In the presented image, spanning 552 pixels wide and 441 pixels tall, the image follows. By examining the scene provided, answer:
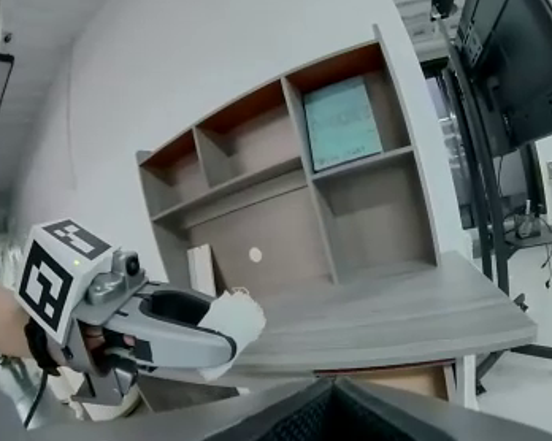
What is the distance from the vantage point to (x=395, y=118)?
57.7 centimetres

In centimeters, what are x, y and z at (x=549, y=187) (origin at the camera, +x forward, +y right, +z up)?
(179.7, 335.5, 59.5)

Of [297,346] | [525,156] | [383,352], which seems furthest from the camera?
[525,156]

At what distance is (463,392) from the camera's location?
0.208m

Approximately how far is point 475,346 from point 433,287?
19.8 cm

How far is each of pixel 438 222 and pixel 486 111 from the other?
2.401 feet

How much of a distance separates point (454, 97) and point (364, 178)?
0.866m

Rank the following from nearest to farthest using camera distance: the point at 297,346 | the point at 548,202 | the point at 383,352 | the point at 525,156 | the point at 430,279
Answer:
1. the point at 383,352
2. the point at 297,346
3. the point at 430,279
4. the point at 548,202
5. the point at 525,156

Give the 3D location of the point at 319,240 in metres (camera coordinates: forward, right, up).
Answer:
(0.720, 0.132, -0.059)

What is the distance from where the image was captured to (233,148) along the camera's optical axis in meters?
0.838

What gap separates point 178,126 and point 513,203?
3.665 meters

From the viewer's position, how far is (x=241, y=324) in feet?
0.630

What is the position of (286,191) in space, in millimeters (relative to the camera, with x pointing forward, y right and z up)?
(748, 31, 91)

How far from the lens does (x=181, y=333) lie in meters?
0.166

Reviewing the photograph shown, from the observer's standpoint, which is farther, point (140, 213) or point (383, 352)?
point (140, 213)

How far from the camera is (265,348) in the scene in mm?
343

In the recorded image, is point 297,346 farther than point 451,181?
No

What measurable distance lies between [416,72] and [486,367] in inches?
45.50

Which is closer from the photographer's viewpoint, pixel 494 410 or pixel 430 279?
pixel 430 279

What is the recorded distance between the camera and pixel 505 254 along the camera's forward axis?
694 mm

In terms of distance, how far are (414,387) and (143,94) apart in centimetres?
140.2

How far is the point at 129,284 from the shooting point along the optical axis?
0.688ft

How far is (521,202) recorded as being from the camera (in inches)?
83.57
